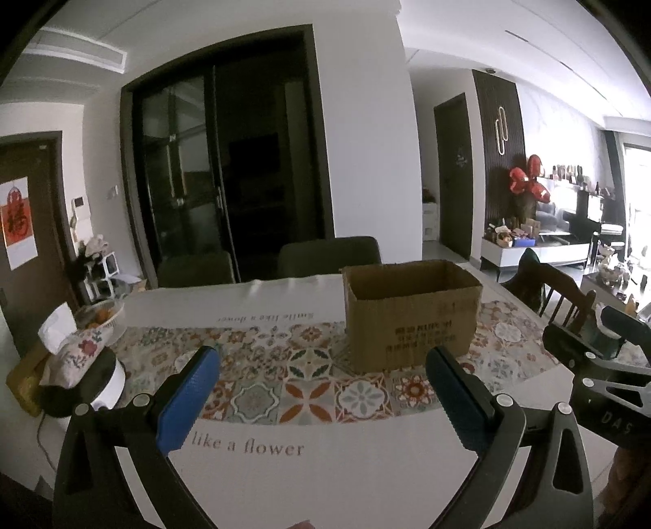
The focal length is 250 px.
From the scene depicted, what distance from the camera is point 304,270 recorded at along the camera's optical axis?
2.876 feet

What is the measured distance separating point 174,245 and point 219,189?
607 millimetres

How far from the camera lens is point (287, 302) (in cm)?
70.5

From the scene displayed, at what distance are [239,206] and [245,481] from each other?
1659 millimetres

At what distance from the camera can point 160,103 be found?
125.3 centimetres

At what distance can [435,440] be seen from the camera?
10.55 inches

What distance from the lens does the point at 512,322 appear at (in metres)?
0.472

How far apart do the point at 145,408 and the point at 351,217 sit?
154.5cm

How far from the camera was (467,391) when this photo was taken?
0.238 feet

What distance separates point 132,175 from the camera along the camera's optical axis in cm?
139.9

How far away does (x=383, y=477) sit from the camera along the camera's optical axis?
0.763ft

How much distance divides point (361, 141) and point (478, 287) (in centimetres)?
129.7

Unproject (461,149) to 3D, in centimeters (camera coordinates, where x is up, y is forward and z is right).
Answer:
(157.2, 246.8, 171.6)

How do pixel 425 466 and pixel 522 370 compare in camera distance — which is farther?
pixel 522 370

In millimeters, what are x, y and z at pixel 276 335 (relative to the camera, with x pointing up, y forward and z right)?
(-135, 556, -105)

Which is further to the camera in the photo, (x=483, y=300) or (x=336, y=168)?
(x=336, y=168)

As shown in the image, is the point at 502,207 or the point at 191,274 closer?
the point at 191,274
